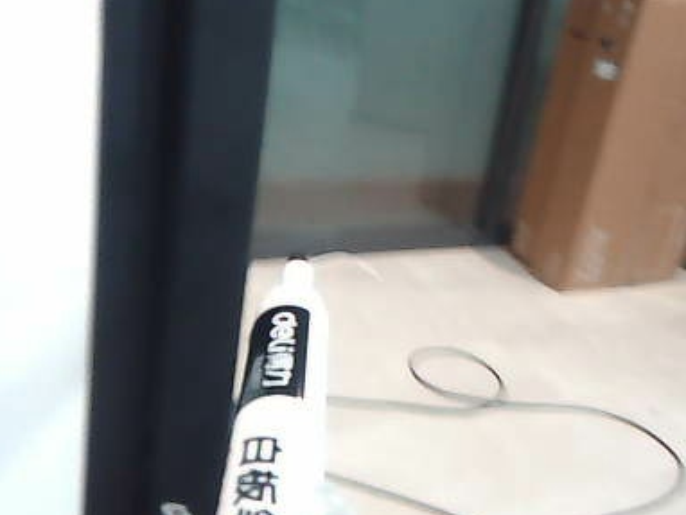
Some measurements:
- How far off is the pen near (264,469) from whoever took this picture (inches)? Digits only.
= 4.4
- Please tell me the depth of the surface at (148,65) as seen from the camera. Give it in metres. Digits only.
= 0.183
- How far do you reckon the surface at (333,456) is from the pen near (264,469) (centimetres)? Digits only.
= 165.5
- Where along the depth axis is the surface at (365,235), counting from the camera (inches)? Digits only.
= 106.0
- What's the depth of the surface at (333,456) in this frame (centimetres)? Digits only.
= 172.0
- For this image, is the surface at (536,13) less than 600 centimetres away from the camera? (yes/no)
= Yes.
